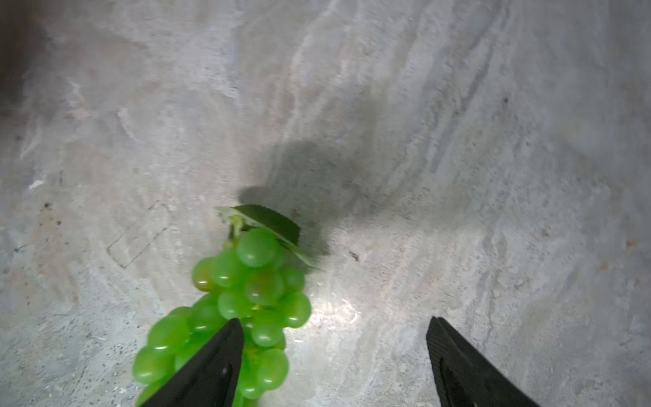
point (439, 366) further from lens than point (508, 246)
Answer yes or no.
no
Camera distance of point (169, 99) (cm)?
16 centimeters
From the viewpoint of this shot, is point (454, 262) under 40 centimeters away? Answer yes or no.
yes
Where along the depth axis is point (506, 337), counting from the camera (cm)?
17 centimeters
